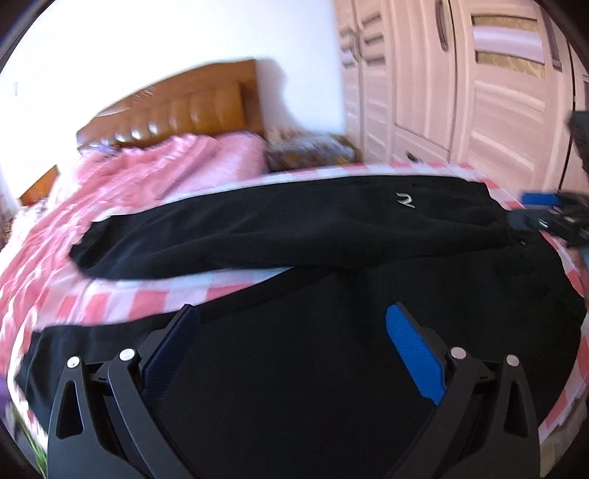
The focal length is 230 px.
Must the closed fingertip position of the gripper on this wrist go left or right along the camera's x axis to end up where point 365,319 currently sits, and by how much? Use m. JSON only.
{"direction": "right", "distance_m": 0.061}

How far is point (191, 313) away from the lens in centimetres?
10.3

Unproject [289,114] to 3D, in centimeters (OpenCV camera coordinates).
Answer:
(-3.2, -96.5, 151.3)

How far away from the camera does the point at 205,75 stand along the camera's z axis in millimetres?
1174

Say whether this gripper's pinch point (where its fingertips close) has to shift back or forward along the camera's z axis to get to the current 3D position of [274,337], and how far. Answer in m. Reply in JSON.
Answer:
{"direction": "forward", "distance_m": 0.049}

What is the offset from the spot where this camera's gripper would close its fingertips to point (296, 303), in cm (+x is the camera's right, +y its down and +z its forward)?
(0.3, 2.0, 7.2)

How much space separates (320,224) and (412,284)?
0.381ft

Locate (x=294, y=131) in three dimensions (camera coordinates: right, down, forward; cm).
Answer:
(0.7, -83.9, 157.5)

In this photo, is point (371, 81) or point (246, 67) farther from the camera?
point (246, 67)

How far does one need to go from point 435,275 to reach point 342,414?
0.148 meters

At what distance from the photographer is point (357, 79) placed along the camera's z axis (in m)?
1.088

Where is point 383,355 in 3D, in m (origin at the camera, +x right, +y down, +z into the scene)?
(0.070, 0.087, 0.153)

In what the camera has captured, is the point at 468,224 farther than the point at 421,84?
No

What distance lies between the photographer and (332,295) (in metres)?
0.203

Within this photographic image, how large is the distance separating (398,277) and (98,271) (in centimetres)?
43.7

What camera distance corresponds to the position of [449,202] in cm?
29.2

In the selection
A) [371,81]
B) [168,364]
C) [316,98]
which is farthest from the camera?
[316,98]

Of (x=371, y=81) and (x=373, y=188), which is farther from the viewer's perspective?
(x=371, y=81)

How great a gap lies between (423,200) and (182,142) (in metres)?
1.309

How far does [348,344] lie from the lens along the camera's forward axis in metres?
0.166

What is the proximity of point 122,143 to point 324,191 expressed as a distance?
183.1 centimetres

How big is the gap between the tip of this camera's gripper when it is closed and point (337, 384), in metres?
0.077

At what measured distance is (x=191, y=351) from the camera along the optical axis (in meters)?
0.173

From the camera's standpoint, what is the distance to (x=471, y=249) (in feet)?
0.689

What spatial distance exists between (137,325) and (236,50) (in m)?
1.765

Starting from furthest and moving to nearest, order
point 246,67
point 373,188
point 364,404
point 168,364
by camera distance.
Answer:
point 246,67, point 373,188, point 364,404, point 168,364

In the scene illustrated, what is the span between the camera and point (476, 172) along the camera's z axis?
41.8cm
